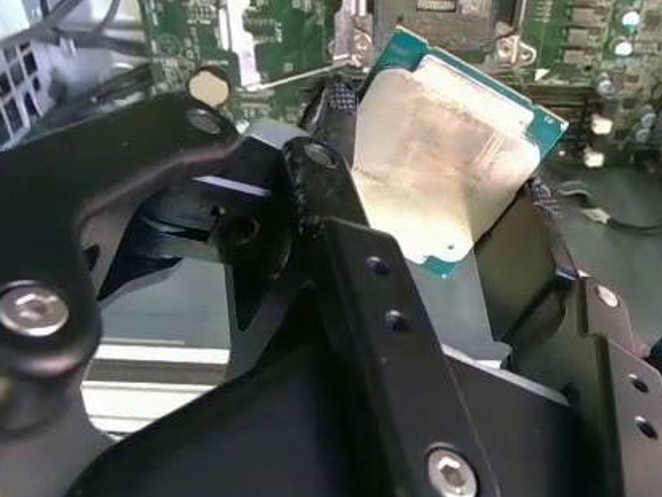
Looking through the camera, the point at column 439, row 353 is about 0.077 m away.
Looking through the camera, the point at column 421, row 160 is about 0.141 m away.
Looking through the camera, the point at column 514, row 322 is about 0.127 m away.
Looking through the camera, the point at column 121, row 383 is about 0.251 m away.
